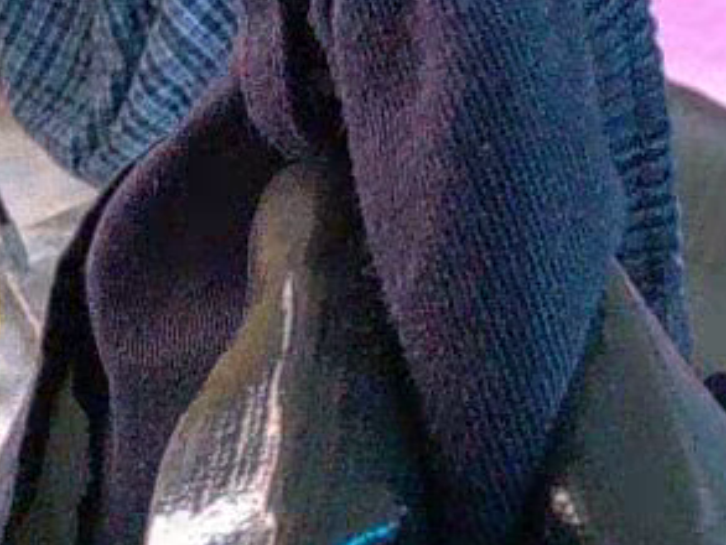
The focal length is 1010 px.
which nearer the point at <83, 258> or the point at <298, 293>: The point at <298, 293>.
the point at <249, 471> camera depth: 2 inches.
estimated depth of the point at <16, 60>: 32 inches.
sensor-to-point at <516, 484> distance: 2 inches.
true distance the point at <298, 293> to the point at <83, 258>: 2 inches.
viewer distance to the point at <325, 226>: 3 inches.
